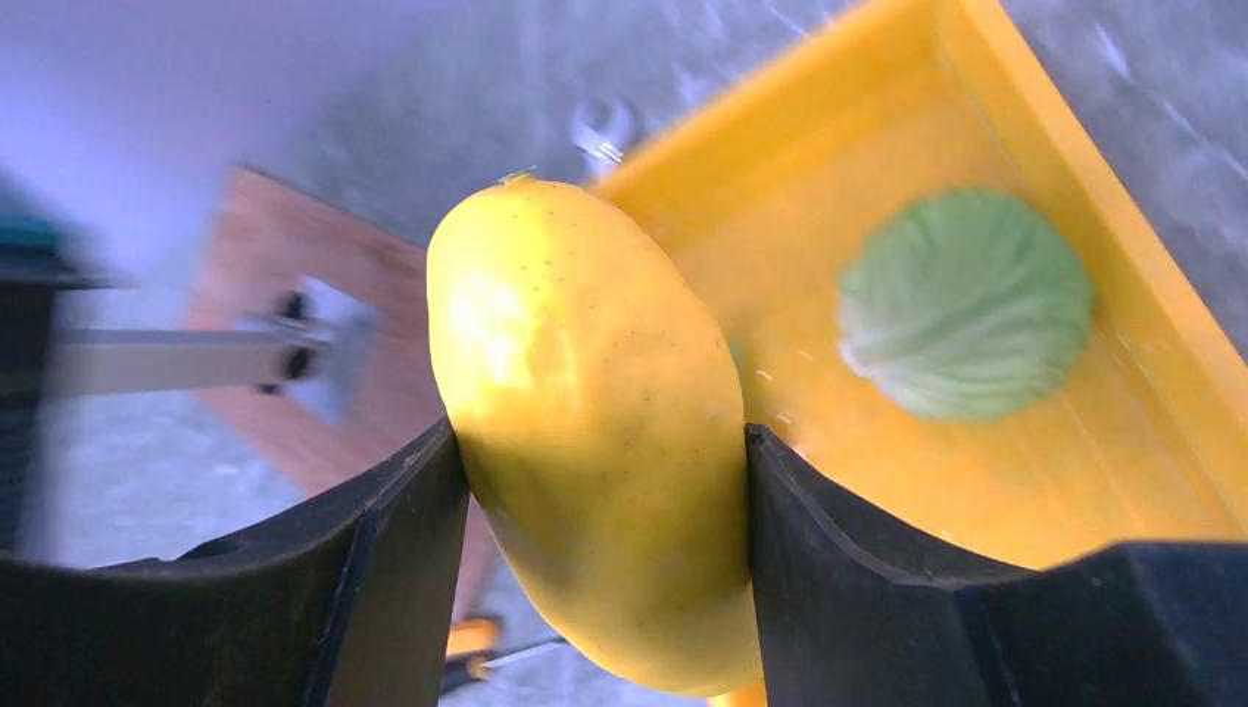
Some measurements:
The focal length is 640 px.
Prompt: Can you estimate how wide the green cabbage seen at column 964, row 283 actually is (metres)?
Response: around 0.097 m

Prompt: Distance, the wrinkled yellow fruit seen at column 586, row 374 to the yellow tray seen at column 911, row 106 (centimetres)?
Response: around 31.2 cm

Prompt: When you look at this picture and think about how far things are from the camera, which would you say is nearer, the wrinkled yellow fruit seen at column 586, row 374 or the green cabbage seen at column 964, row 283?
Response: the wrinkled yellow fruit

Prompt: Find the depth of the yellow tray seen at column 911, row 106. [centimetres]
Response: around 34.3 cm

